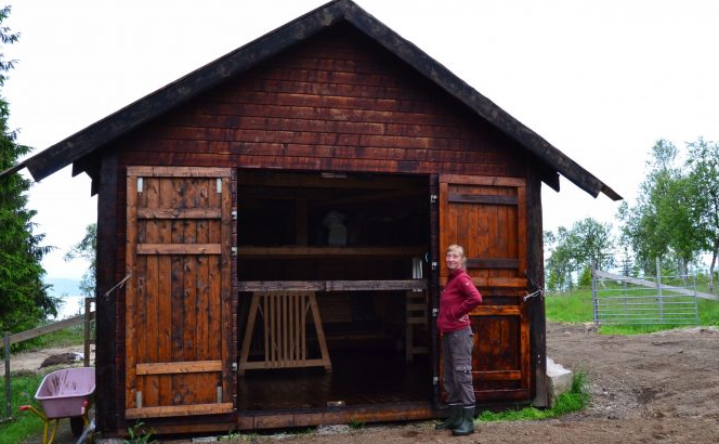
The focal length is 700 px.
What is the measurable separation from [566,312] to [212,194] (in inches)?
826

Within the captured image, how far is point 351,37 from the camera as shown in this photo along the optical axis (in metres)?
7.62

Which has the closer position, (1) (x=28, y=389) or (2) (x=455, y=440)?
(2) (x=455, y=440)

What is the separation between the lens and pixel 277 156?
726cm

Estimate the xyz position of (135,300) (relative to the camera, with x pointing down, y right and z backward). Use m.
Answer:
(0.76, -2.18, -6.80)

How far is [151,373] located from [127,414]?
0.44 meters

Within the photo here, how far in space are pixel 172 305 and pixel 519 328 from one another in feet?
12.6

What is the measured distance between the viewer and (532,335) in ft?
26.3

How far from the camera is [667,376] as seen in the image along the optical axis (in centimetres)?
990

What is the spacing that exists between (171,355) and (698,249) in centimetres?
3619

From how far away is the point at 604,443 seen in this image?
20.1ft

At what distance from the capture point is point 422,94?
7803mm

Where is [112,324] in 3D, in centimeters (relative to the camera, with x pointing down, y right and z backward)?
(99, -240, -678)

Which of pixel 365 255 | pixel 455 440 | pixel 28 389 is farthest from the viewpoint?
pixel 28 389

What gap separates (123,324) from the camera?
684cm

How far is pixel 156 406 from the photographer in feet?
22.3

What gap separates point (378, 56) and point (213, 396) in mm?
3997

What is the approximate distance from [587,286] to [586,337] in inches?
791

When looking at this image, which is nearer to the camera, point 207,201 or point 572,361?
point 207,201

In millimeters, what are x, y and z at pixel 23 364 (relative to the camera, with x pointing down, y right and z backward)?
(3536, -8351, -17328)

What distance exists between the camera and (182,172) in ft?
22.9

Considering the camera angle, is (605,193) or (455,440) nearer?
(455,440)

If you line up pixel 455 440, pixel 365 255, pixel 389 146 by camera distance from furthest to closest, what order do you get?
pixel 365 255 > pixel 389 146 > pixel 455 440
